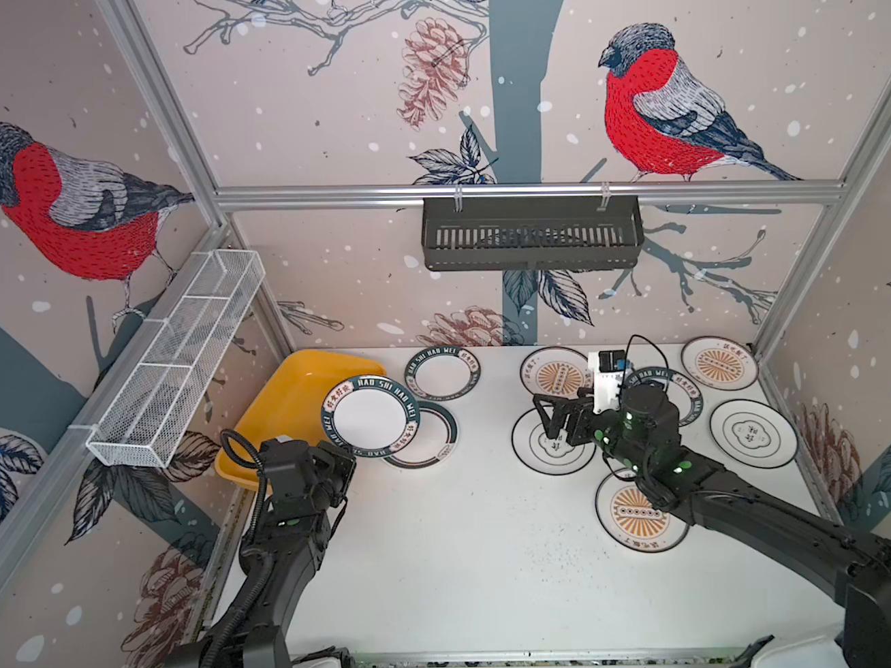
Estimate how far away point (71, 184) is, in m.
0.664
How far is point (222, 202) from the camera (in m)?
0.934
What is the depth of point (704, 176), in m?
0.942
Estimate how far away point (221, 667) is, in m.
0.439
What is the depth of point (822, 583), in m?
0.474
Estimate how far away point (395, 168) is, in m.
0.925
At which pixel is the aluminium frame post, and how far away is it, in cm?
(179, 125), 82.7 cm
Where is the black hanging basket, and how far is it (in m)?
(535, 233), 1.070 m
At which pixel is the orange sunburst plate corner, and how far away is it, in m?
(717, 363), 1.189 m
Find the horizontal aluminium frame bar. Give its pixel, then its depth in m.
(229, 197), 0.942 m
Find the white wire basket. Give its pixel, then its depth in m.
(150, 416), 0.716 m
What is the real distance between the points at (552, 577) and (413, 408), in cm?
40.0
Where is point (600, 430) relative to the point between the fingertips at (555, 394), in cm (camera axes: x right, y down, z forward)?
5.2, 5.1, -10.3
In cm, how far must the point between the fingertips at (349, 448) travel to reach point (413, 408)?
14.4
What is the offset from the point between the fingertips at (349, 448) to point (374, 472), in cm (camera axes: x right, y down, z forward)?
1.2, 6.4, 13.6
